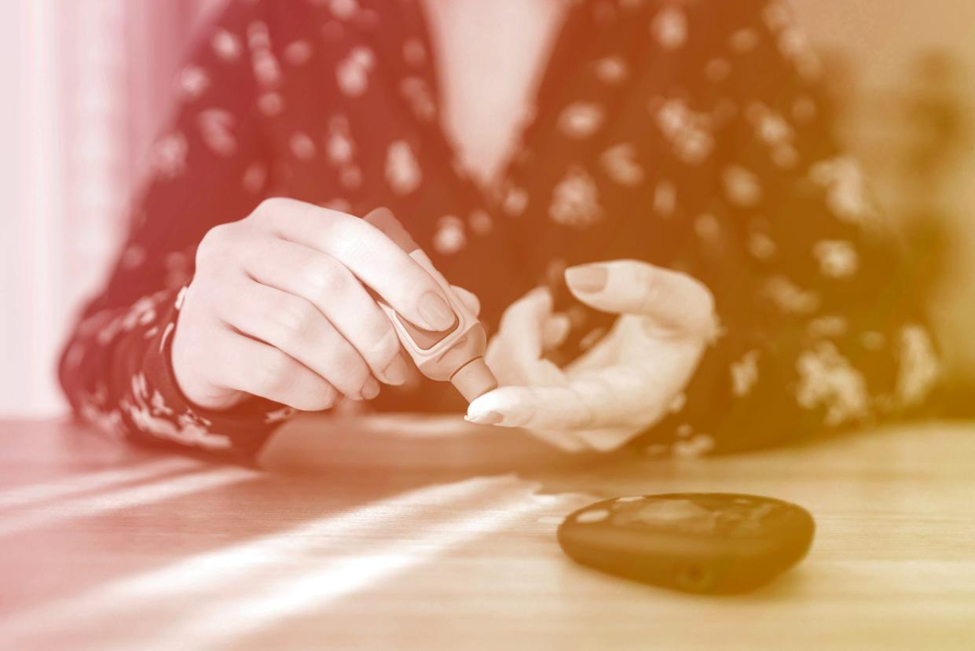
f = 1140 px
**How wide is the lancing device where the fingers would close on it? I need it in cm.**
About 2.6 centimetres

**Give the depth of the lancing device relative to the camera. I need it in cm.**
About 39.9 centimetres

